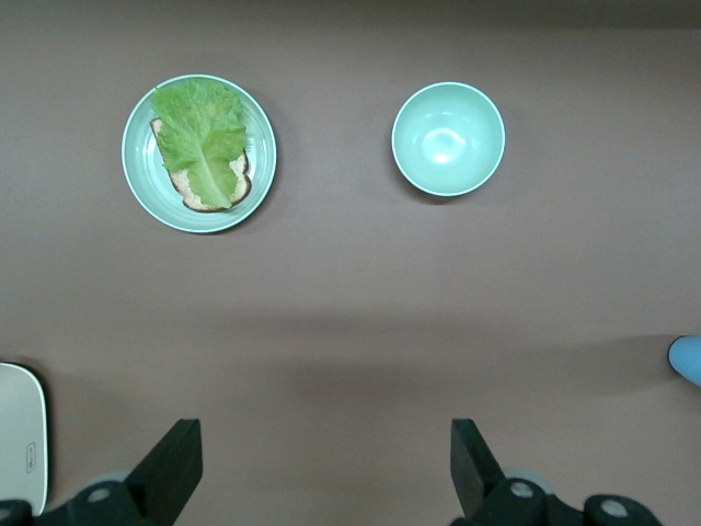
[request] How far does the camera sit from the spot at 319,173? In metres, please.
[reply] 0.564 m
[request] What depth would a depth sensor at the camera report for the spot at 357,65? In metres, please.
[reply] 0.551 m
[request] depth of the spot at 153,270
In metres, please.
[reply] 0.579 m
[request] The spot at 136,172 and the spot at 41,189: distance? In metres, please.
[reply] 0.145 m
